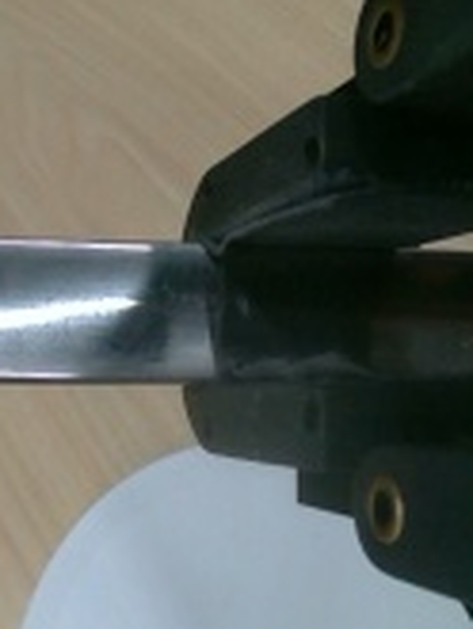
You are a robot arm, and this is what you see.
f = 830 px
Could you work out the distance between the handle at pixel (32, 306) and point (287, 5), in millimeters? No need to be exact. 214 mm
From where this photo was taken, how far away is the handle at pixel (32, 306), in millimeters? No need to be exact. 91 mm
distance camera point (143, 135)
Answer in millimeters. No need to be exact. 302 mm
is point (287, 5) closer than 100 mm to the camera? nope
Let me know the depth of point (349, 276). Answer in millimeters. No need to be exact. 96 mm
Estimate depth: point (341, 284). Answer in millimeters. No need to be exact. 95 mm
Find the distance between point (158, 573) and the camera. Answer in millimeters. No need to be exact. 259 mm
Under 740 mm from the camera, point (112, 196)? yep
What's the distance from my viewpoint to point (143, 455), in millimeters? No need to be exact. 281 mm
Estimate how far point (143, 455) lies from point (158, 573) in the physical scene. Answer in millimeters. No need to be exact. 42 mm
